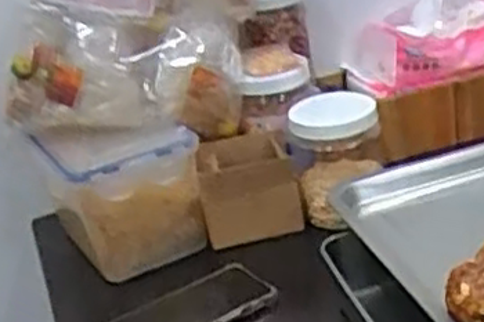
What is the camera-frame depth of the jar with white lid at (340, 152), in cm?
91.6
